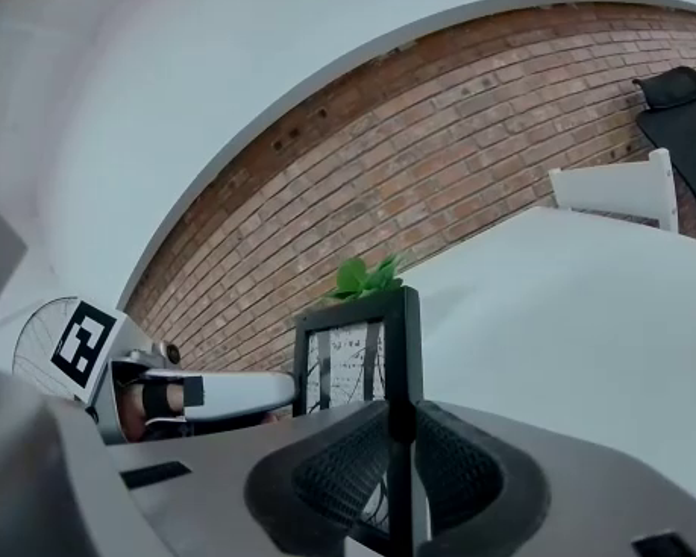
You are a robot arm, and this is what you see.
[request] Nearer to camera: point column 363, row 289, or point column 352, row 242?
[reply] point column 363, row 289
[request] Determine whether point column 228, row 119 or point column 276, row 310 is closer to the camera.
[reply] point column 228, row 119
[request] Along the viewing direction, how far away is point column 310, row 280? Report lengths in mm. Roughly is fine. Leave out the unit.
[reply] 919
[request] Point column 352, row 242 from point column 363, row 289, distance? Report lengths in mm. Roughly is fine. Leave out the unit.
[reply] 521
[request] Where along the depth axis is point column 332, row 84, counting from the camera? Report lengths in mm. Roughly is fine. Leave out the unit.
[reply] 687
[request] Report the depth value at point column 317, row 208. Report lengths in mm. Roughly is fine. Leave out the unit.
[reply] 830
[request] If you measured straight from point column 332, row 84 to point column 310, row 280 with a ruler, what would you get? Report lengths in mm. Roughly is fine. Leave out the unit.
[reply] 718
